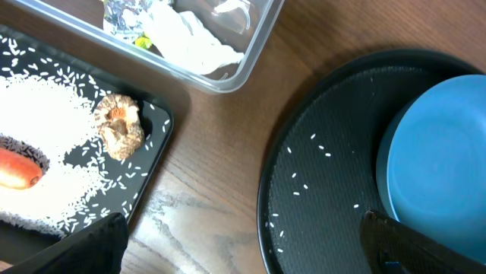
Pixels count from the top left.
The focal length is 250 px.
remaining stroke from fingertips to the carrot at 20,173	12.0 centimeters
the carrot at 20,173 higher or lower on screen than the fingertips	higher
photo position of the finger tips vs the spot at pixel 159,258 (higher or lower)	higher
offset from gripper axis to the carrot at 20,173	left: 21.1 centimeters; down: 6.0 centimeters
